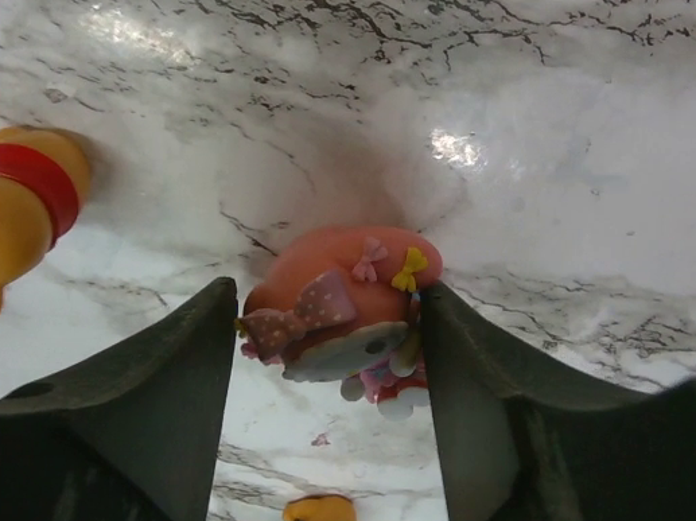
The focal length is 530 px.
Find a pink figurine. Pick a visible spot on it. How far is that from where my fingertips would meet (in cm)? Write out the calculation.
Where the fingertips would meet: at (328, 290), depth ≈ 14.9 cm
Pink figurine: at (329, 313), depth ≈ 12.4 cm
Ahead = object depth - fingertip depth = 12.4 - 14.9 = -2.5 cm
Right of the fingertips ≈ 0.1 cm
Down from the fingertips ≈ 0.2 cm
Distance = √(ahead² + right² + down²) = √((-2.5)² + 0.1² + 0.2²) = 2.5 cm
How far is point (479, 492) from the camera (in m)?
0.083
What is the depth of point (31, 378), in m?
0.184
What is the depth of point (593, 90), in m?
0.135
